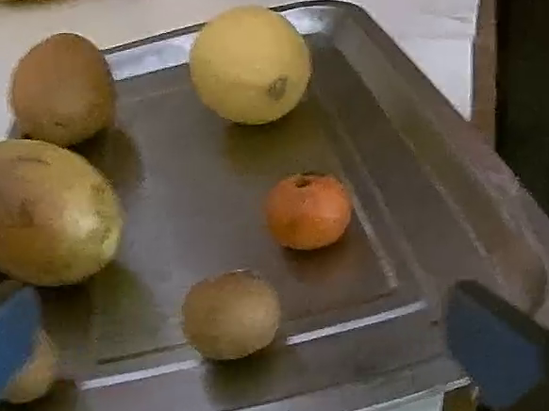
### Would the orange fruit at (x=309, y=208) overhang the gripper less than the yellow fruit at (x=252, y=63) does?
yes

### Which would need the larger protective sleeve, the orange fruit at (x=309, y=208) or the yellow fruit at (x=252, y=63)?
the yellow fruit

